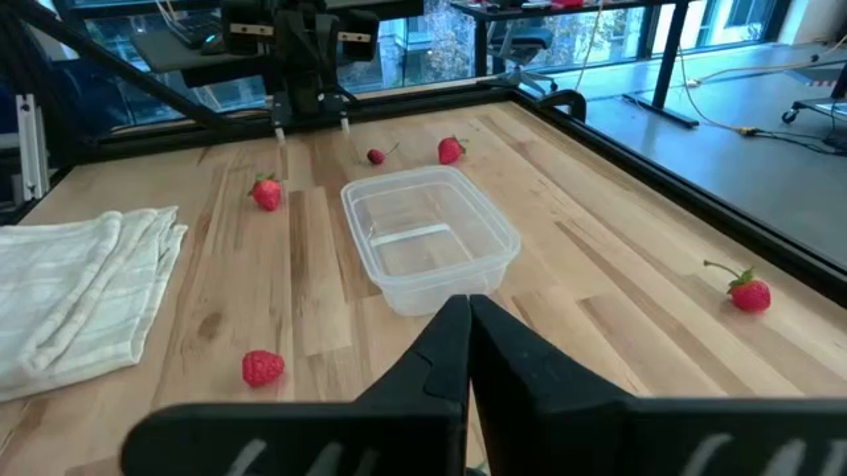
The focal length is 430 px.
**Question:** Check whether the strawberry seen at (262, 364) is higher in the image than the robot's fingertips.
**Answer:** no

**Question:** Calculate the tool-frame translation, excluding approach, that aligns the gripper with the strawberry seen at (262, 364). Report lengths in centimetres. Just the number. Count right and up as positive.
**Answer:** -12.7, -12.7

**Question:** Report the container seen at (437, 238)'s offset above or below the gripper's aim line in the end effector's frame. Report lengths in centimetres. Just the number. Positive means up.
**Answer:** -9.7

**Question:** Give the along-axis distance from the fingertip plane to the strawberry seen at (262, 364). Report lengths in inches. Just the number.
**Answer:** 5.8

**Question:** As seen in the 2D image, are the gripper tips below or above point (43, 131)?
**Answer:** below

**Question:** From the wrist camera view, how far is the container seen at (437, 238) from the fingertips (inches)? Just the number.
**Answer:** 12.9

